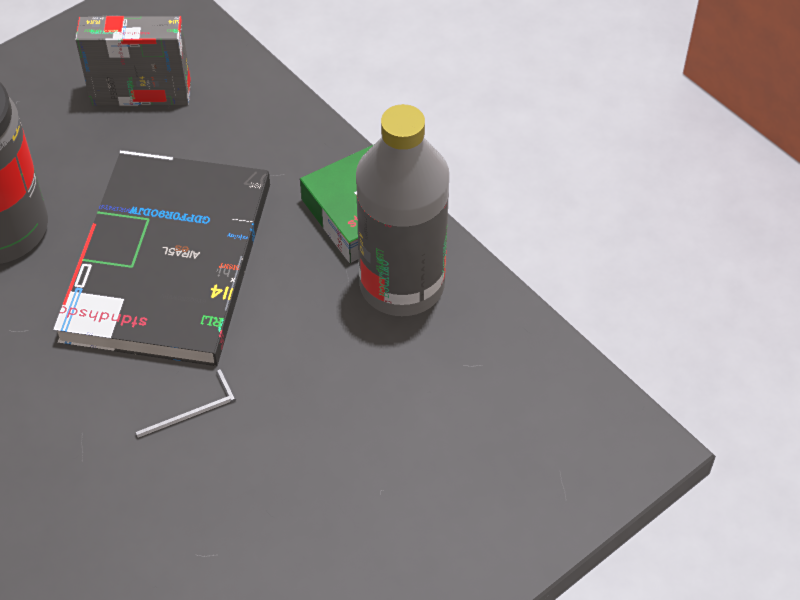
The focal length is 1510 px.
(1) Along the camera's viewing axis, how much farther is the box at pixel (134, 60) than the bottle at pixel (402, 216), in inches?
Solution: The box at pixel (134, 60) is farther by 7.2 inches.
(2) In this picture, how far from the camera is point (622, 449), in inches?
Solution: 42.5 inches or so.
(3) From the camera's point of view, how much farther is point (574, 230) than point (219, 96), in inches?
Solution: Point (574, 230) is 31.9 inches farther back.
(4) How far is it from the book at pixel (165, 258) over to point (83, 36), in inches?
Solution: Roughly 8.0 inches.
(5) Taking depth into account, what's the distance between the box at pixel (134, 60) and the bottle at pixel (402, 216), in inches?
Solution: They're about 12.5 inches apart.
(6) Looking at this photo, what's the depth of the hex key at pixel (195, 411), in inches?
Solution: About 43.0 inches.
